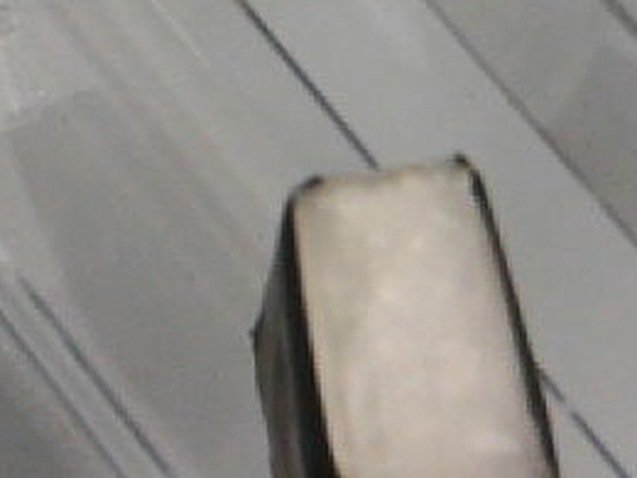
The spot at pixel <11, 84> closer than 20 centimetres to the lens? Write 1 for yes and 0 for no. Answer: 0
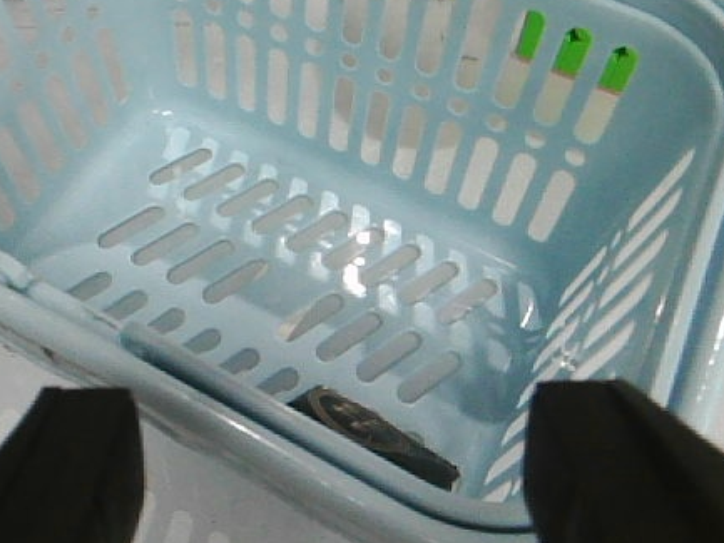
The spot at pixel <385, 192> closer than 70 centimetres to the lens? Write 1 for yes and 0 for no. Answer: 1
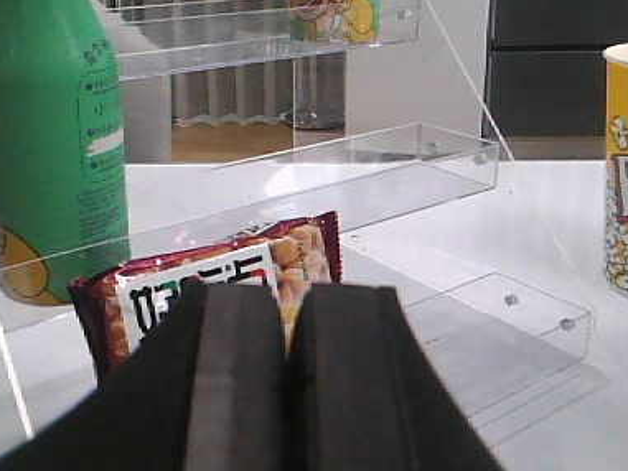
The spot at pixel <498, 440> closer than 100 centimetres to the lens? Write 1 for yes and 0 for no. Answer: 1
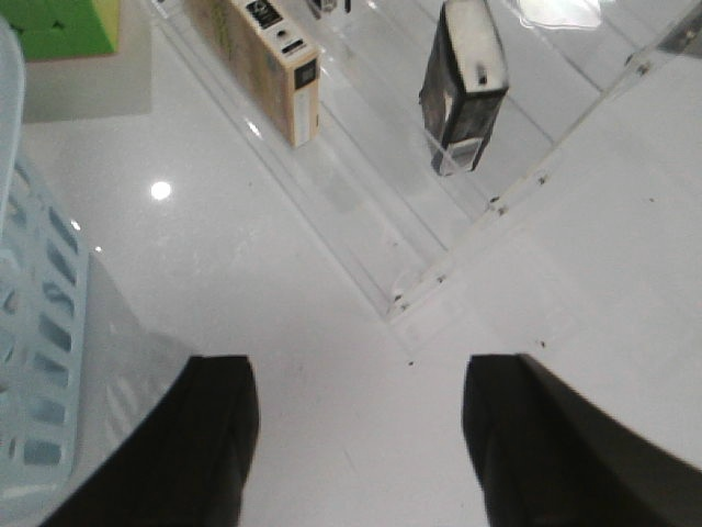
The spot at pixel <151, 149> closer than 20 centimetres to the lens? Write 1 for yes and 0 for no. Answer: 0
